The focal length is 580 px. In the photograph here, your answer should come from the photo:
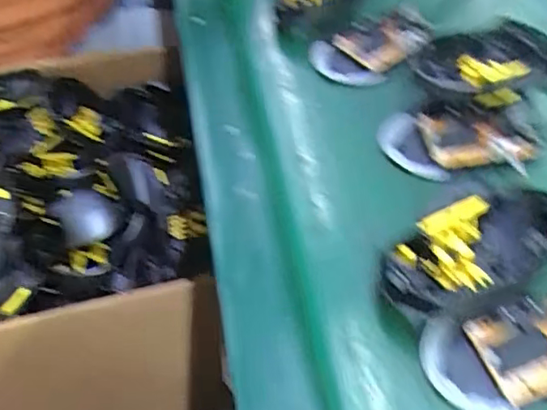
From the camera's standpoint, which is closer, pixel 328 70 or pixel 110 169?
pixel 328 70

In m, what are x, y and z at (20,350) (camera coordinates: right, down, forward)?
(-0.213, 0.123, 0.486)

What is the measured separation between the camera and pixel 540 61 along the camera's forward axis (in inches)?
17.71

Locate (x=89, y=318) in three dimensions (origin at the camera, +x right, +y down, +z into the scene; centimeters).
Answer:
(-15.7, 9.7, 49.3)

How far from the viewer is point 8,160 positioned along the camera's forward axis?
2.161 feet

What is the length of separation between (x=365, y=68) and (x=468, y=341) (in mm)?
246

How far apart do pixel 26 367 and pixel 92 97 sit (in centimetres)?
34.8

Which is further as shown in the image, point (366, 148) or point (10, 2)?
point (10, 2)

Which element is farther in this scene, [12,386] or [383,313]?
[12,386]

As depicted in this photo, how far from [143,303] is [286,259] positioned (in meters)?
0.18

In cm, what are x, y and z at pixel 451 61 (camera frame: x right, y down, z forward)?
(13.9, -11.2, 45.4)

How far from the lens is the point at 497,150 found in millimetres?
404

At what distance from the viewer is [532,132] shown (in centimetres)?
42.7

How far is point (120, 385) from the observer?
49.1 centimetres

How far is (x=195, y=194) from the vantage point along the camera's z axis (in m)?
0.57

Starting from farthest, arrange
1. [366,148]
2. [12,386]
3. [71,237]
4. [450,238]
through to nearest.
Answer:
[71,237] > [12,386] > [366,148] > [450,238]

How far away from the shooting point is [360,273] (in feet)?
1.22

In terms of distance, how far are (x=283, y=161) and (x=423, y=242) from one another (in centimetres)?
12.6

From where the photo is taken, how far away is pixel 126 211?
57.8 cm

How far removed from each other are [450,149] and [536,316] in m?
0.14

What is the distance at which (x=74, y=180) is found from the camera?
0.63 meters

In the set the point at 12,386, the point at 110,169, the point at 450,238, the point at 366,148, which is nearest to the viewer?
the point at 450,238

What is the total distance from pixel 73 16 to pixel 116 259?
14.24 inches
